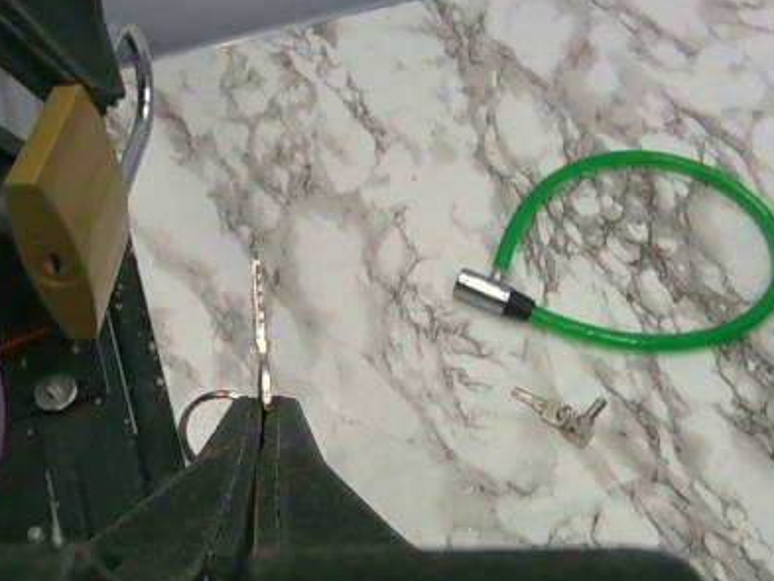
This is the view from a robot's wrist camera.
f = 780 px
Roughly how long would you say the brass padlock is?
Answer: about 6.6 centimeters
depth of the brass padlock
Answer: about 19.6 centimeters
